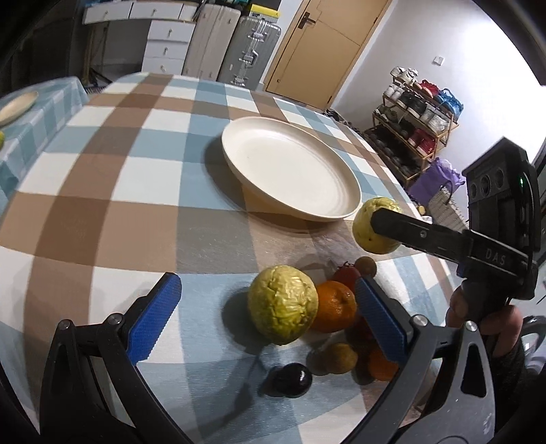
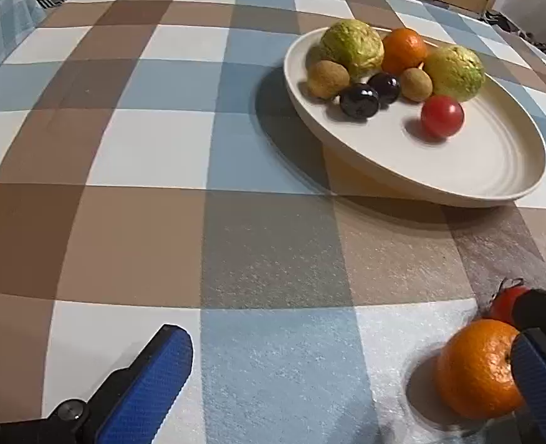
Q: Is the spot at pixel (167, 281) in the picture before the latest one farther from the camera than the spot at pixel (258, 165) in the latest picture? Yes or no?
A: No.
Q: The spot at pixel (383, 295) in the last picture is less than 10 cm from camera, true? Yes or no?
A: No.
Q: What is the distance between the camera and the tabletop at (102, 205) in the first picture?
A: About 13.6 cm.
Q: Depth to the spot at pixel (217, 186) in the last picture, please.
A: About 19.4 cm.
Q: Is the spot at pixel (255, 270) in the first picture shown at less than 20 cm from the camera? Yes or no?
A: Yes.
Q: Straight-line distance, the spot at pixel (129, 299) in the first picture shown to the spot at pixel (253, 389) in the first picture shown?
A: About 9.9 cm.
